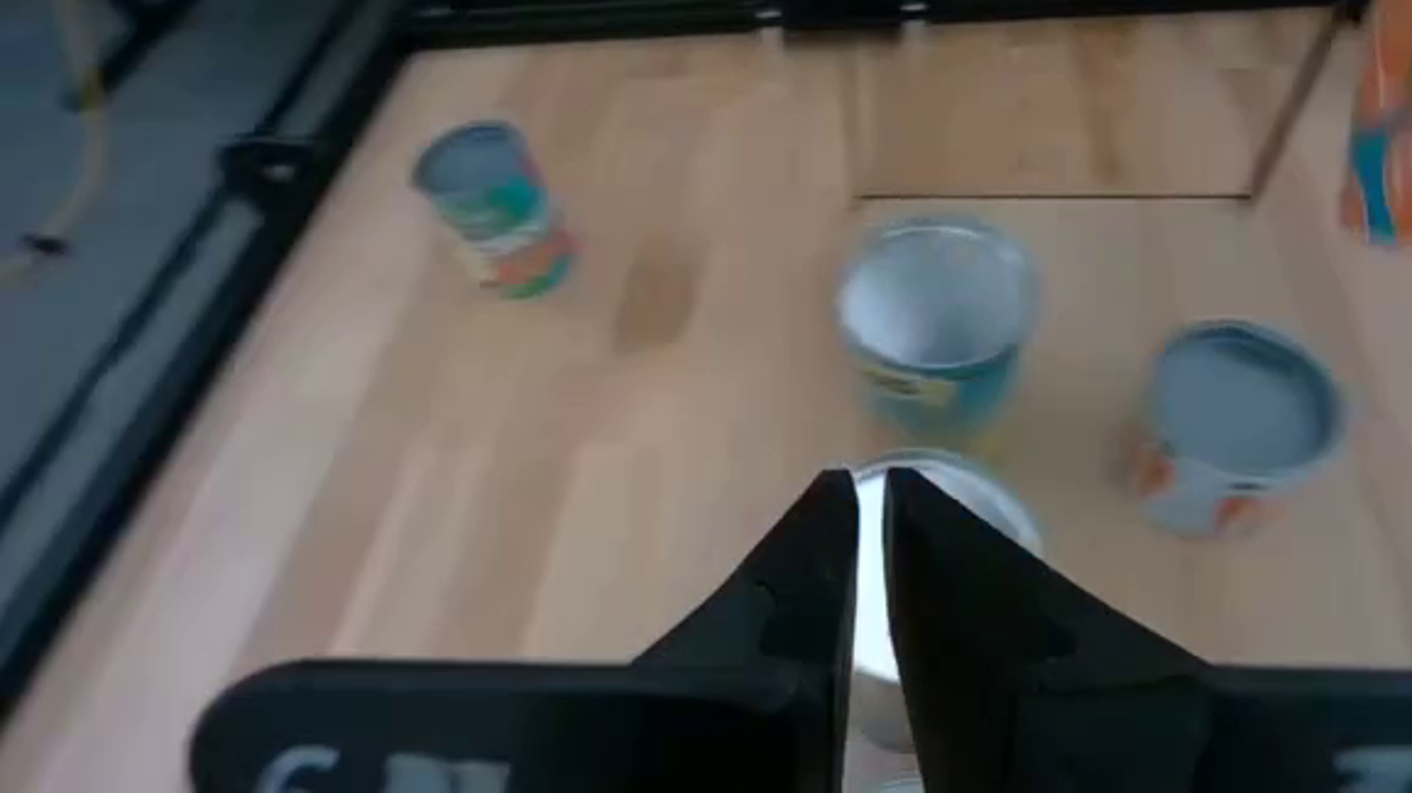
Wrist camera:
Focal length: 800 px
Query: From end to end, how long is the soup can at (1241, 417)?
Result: 82mm.
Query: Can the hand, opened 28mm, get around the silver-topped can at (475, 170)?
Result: Nope.
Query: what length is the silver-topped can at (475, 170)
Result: 102mm.
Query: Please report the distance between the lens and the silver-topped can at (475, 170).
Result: 443mm.
